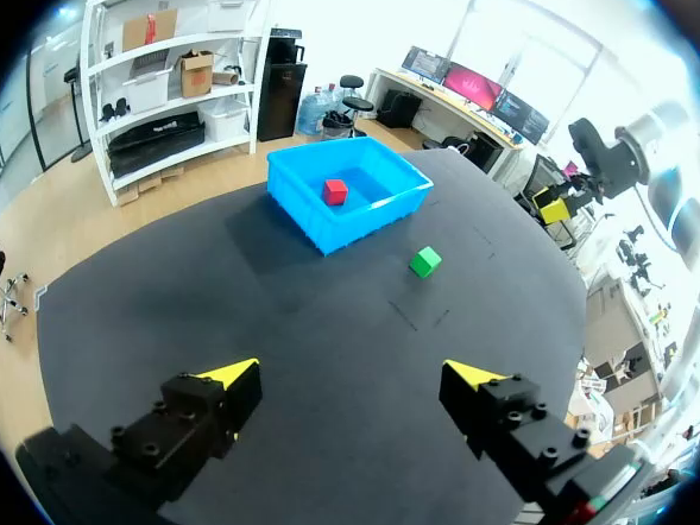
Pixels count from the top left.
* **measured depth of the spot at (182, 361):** 20.1 centimetres
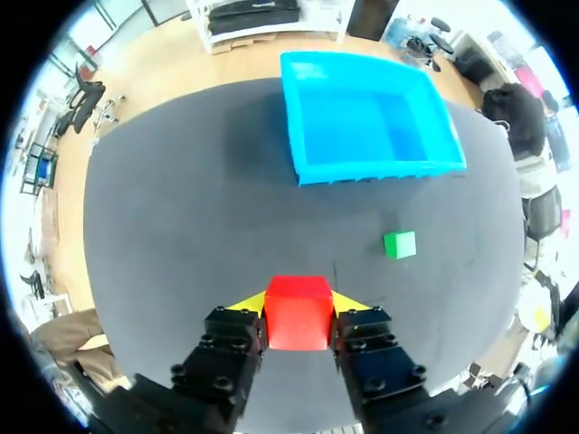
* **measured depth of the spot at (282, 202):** 22.5 centimetres
